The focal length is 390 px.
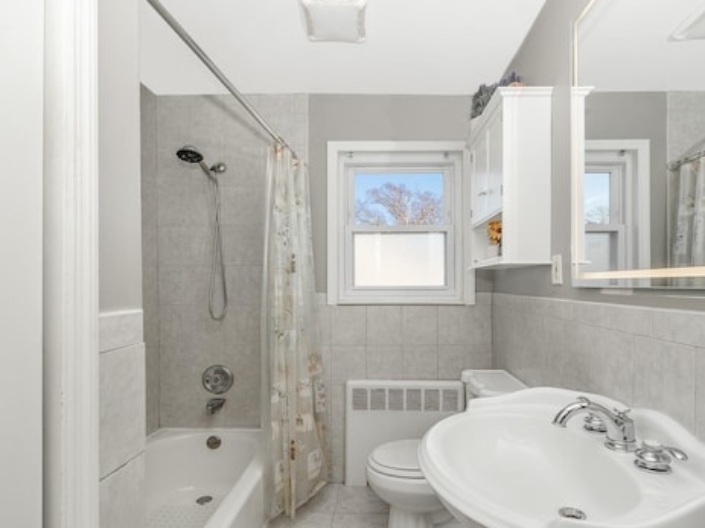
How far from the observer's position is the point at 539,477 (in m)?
0.98

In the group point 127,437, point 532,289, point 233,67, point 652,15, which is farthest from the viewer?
point 233,67

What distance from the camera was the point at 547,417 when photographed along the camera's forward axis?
1.10 meters

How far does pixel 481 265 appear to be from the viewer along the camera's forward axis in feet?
6.07

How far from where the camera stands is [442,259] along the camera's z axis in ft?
7.99

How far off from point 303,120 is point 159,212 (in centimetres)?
101

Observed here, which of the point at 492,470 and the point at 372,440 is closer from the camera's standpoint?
the point at 492,470

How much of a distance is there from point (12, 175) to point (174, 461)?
6.99 feet

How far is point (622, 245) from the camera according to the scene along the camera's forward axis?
1.05m

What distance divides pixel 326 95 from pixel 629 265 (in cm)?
194

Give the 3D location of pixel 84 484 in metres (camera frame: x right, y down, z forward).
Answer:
(-0.43, 0.36, 0.67)

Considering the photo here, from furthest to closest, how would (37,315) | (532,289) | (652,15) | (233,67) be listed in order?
(233,67) > (532,289) > (652,15) > (37,315)

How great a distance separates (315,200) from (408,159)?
62 centimetres

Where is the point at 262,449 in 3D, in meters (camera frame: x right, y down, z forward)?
(-0.43, 0.93, 1.97)

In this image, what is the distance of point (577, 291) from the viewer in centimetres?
128

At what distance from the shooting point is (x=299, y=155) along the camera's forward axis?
2396mm

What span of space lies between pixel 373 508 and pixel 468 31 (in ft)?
7.77

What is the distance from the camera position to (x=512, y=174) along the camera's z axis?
152 centimetres

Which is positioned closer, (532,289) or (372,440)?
(532,289)

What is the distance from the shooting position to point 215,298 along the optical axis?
2422 mm

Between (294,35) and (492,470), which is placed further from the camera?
(294,35)

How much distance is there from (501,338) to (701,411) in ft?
4.39

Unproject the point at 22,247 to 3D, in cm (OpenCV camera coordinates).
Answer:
(-48, -2, 63)
